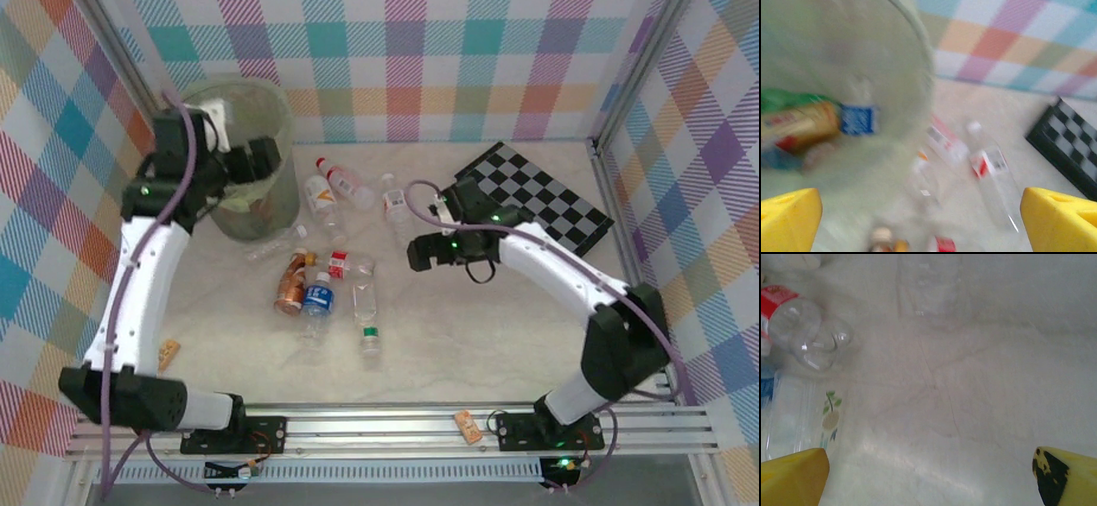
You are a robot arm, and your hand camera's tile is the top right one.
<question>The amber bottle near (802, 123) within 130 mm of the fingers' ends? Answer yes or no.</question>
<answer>no</answer>
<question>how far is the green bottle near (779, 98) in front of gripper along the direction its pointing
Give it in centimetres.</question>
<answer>25.4</answer>
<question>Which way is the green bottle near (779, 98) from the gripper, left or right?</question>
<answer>left</answer>
